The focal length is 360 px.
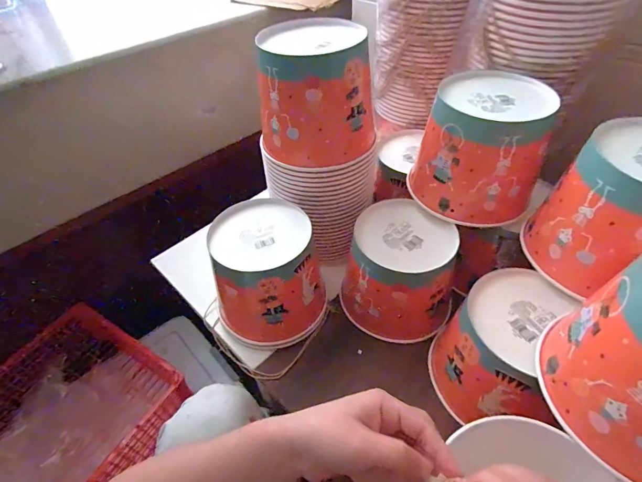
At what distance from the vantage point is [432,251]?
44.8 cm

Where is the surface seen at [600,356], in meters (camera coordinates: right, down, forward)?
(0.203, 0.084, 0.264)

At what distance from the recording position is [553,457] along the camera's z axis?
31.7 centimetres

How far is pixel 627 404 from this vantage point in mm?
250

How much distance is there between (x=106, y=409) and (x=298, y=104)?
84.8 cm

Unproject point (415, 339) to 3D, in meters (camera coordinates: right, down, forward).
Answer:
(0.130, 0.136, 0.499)

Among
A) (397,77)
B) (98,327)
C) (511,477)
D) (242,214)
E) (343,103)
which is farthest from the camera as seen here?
(98,327)

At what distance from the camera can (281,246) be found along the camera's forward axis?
452 mm

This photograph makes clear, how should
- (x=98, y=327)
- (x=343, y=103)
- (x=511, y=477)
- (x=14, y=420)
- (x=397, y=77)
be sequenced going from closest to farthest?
1. (x=511, y=477)
2. (x=343, y=103)
3. (x=397, y=77)
4. (x=14, y=420)
5. (x=98, y=327)

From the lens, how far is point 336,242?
556 mm

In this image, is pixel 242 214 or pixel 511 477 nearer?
pixel 511 477

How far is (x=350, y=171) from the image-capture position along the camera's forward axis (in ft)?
1.634

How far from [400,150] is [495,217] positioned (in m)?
0.208

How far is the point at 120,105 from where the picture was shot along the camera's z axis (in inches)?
29.11

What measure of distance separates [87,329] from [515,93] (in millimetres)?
1031

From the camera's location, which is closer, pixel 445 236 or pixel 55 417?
pixel 445 236

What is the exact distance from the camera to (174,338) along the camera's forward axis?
1026 millimetres

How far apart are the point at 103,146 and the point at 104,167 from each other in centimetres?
4.9

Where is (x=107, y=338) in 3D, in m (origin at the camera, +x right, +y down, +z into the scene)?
(-0.564, 0.259, 0.959)

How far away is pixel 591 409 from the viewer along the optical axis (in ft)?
0.902

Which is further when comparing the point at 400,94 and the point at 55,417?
the point at 55,417

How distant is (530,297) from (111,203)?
80.3 cm

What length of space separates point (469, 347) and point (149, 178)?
31.45 inches
